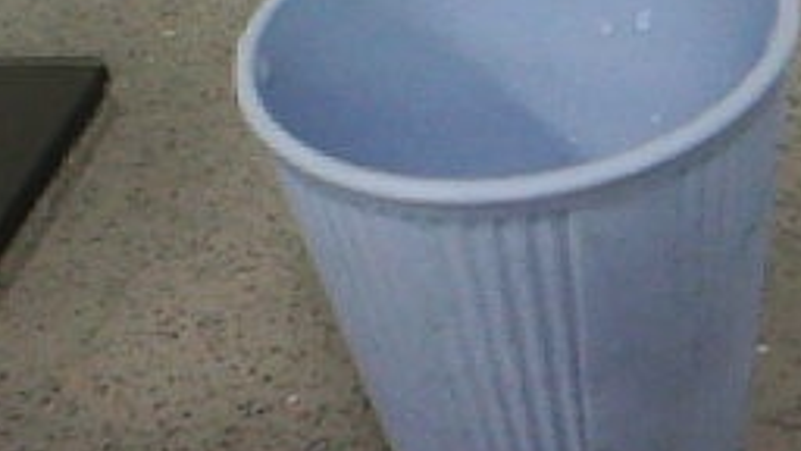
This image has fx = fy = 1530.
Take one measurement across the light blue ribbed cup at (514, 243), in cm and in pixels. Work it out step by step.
Physical size: about 6.9 cm
Edges: (295, 214), (761, 277)
Size in pixels = sqrt((761 - 295)^2 + (277 - 214)^2) = 470 px
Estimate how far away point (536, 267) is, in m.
0.199
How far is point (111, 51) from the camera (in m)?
0.449
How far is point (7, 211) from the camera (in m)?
0.383
